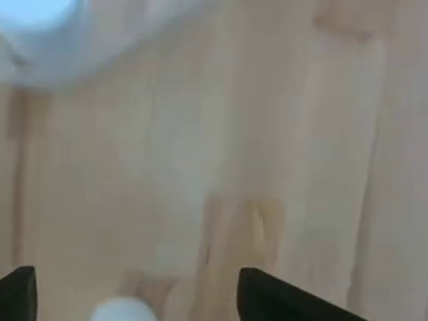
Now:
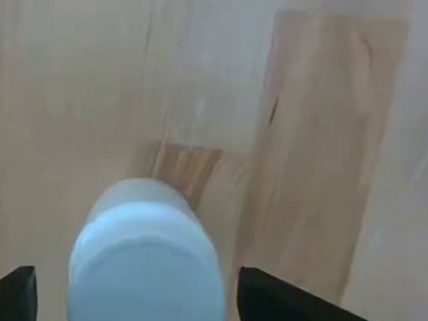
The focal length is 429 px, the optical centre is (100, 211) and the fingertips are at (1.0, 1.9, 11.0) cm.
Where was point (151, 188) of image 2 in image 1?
[131, 307]
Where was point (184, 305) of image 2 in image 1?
out of view
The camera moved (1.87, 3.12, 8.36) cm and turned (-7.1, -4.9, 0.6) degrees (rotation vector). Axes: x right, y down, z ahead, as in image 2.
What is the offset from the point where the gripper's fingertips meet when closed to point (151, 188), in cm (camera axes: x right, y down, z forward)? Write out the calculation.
In image 1: (131, 307)
Lens distortion: small
Corrected for the turn = (131, 307) rotated by (7.1, 4.9, -0.6) degrees = (168, 253)
Parallax in y = 253 - 188 = 65 px
Pixels from centre = 253 - 211 = 42 px
Depth = (focal length · move down - pixels from centre · move ahead) / parallax = (429 · 3.12 - 42 · 8.36) / 65 = (1338.48 - 351.12) / 65 = 987.36 / 65 = 15.2 cm
Right of the camera = (x - centre x) · depth / focal length = (151 - 100) · 15.2 / 429 = 1.8 cm
Down from the camera = (y - centre y) · depth / focal length = (188 - 211) · 15.2 / 429 = -0.8 cm
From the fingertips = (right, down, depth) - fingertips = (1.8, -0.8, 15.2) - (1.0, 1.9, 11.0) = (0.8, -2.7, 4.2) cm
Between the fingers? no
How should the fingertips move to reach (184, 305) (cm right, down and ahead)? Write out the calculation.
In image 1: out of view, so can't triangulate
Estimated depth ≈ 10.4 cm
Right of the camera = (x - centre x) · depth / focal length = (184 - 100) · 10.4 / 429 = 2.0 cm
Down from the camera = (y - centre y) · depth / focal length = (305 - 211) · 10.4 / 429 = 2.3 cm
From the fingertips = (right, down, depth) - fingertips = (2.0, 2.3, 10.4) - (1.0, 1.9, 11.0) = (1.0, 0.4, -0.6) cm
Between the fingers? yes
